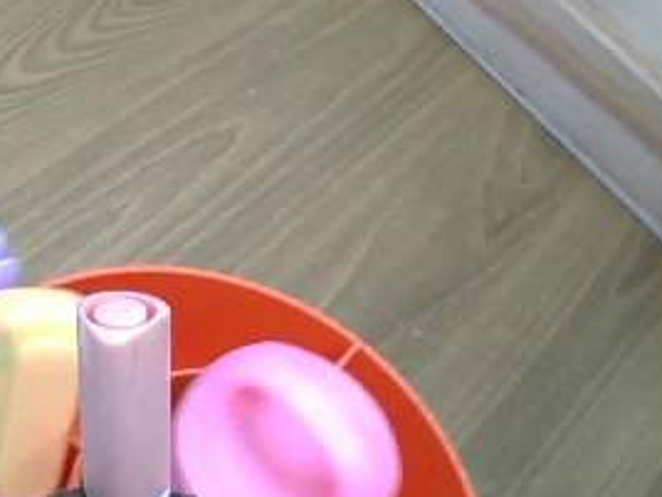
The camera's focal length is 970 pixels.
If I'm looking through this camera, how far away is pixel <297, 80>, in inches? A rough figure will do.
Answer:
Estimated at 18 in.
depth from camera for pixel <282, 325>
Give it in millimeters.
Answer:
About 261 mm.
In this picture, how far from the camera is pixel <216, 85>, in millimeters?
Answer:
Its depth is about 431 mm.
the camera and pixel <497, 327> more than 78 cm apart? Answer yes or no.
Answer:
No
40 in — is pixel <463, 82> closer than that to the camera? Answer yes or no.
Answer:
Yes
